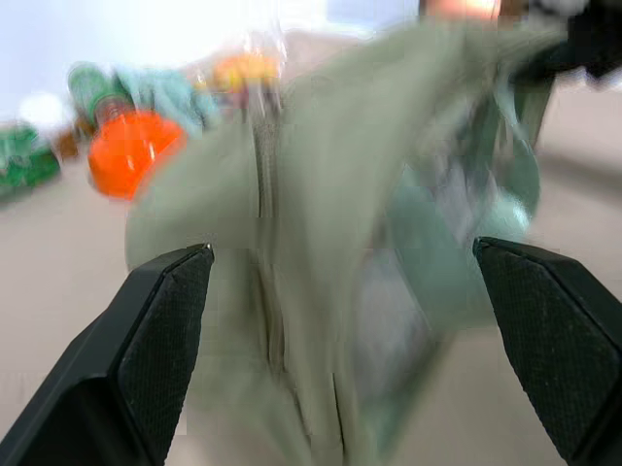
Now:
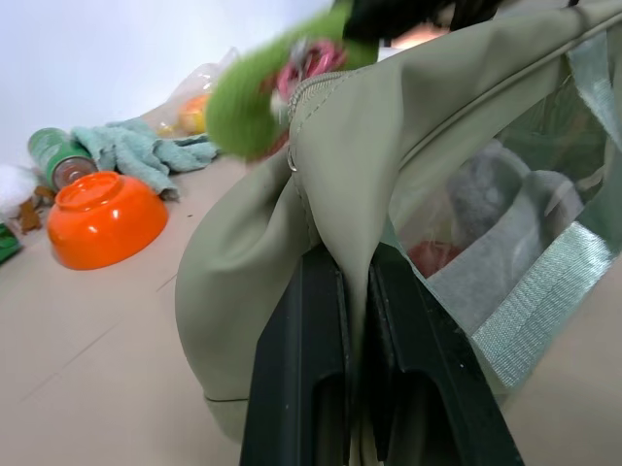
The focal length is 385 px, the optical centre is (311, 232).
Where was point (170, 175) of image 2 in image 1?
[202, 124]
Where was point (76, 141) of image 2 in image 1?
[117, 81]
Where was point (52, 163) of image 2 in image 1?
[95, 99]
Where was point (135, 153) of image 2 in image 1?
[172, 100]
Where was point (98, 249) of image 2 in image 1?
[133, 181]
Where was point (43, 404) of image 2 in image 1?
[81, 302]
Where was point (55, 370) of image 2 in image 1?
[92, 277]
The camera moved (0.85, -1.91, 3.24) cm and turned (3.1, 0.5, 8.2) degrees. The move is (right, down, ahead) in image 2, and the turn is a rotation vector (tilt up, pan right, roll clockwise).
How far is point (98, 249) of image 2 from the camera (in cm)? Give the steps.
In image 1: (133, 181)
Lens distortion: small
With the camera's turn undone = (133, 181) rotated by (-3.1, -0.5, -8.2) degrees = (126, 228)
Parallax in x = 126 - 98 = 28 px
Pixels from centre = 126 - 311 = -185 px
Depth = (focal length × move right - pixels from centre × move ahead) / parallax = (385 × 0.85 - (-185) × 3.24) / 28 = (327.25 - (-599.4)) / 28 = 926.65 / 28 = 33.1 cm
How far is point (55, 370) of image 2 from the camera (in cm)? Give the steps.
In image 1: (92, 277)
Lens distortion: small
With the camera's turn undone = (92, 277) rotated by (-3.1, -0.5, -8.2) degrees = (96, 330)
Parallax in x = 96 - 55 = 41 px
Pixels from centre = 96 - 311 = -215 px
Depth = (focal length × move right - pixels from centre × move ahead) / parallax = (385 × 0.85 - (-215) × 3.24) / 41 = (327.25 - (-696.6)) / 41 = 1023.85 / 41 = 25.0 cm
